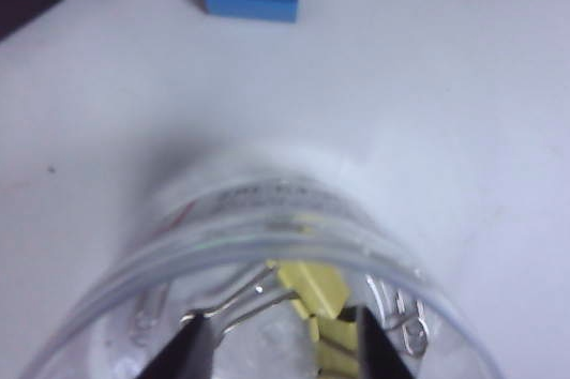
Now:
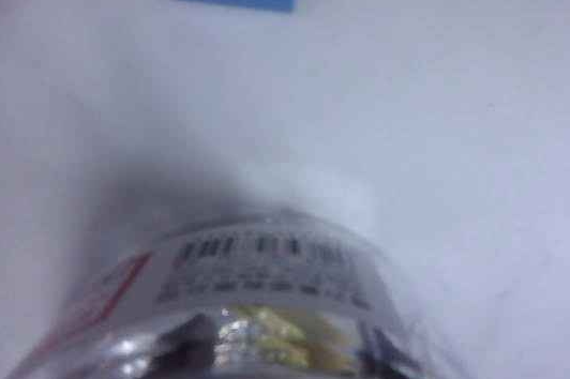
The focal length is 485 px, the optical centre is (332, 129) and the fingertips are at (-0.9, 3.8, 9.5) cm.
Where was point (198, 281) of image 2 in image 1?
[239, 203]
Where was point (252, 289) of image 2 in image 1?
[277, 205]
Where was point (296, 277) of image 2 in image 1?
[306, 202]
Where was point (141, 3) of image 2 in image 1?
[185, 19]
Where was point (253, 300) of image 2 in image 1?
[278, 208]
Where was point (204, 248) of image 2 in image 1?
[237, 192]
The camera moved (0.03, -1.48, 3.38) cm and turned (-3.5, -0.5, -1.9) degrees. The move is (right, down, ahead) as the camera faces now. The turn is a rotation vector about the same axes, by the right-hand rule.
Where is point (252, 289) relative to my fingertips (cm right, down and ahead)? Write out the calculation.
In image 1: (277, 205)
Lens distortion: small
Without the rotation = (277, 205) rotated by (3.5, 0.5, 1.9) degrees = (280, 173)
Disparity in y = 173 − 289 = -116 px
Pixels from centre = 173 − 129 = 44 px
Depth = (focal length × move down − pixels from centre × move ahead) / disparity = (485 × (-1.48) − 44 × 3.38) / (-116) = (-717.8 − 148.72) / (-116) = -866.52 / (-116) = 7.5 cm
Right of the camera = (x − centre x) × depth / focal length = (252 − 332) × 7.5 / 485 = -1.2 cm
Down from the camera = (y − centre y) × depth / focal length = (289 − 129) × 7.5 / 485 = 2.5 cm
Offset = (right, down, depth) − fingertips = (-1.2, 2.5, 7.5) − (-0.9, 3.8, 9.5) = (-0.3, -1.3, -2.0) cm
If I closed now, would that point be between the fingertips? no
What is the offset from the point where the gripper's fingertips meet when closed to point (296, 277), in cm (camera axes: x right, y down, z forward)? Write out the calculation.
In image 1: (306, 202)
Lens distortion: small
Without the rotation = (306, 202) rotated by (3.5, 0.5, 1.9) degrees = (309, 171)
Disparity in y = 171 − 277 = -106 px
Pixels from centre = 171 − 129 = 42 px
Depth = (focal length × move down − pixels from centre × move ahead) / disparity = (485 × (-1.48) − 42 × 3.38) / (-106) = (-717.8 − 141.96) / (-106) = -859.76 / (-106) = 8.1 cm
Right of the camera = (x − centre x) × depth / focal length = (296 − 332) × 8.1 / 485 = -0.6 cm
Down from the camera = (y − centre y) × depth / focal length = (277 − 129) × 8.1 / 485 = 2.5 cm
Offset = (right, down, depth) − fingertips = (-0.6, 2.5, 8.1) − (-0.9, 3.8, 9.5) = (0.3, -1.3, -1.4) cm
If I closed now, would that point be between the fingertips? no
